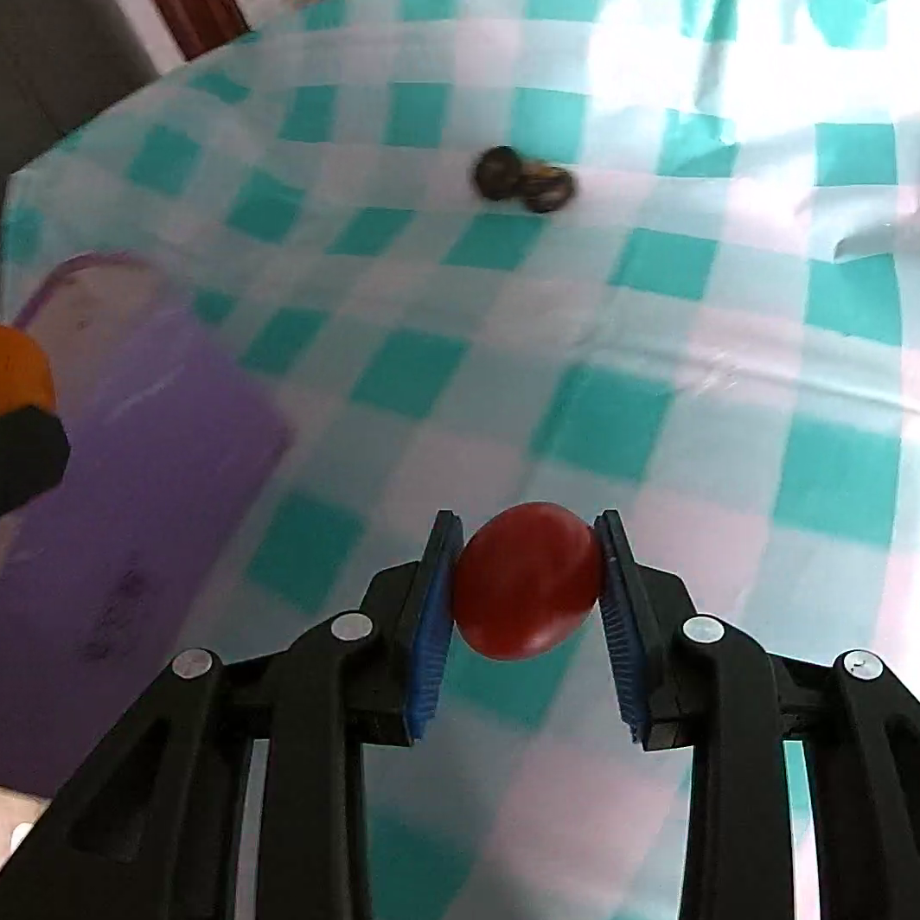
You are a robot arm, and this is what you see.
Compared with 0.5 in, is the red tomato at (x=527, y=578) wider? Yes.
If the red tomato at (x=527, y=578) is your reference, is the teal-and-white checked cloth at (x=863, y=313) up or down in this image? Up.
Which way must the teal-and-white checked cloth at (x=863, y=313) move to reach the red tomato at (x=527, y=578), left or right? Left.
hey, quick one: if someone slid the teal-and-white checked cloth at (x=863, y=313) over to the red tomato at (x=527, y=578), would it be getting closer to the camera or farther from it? Closer.
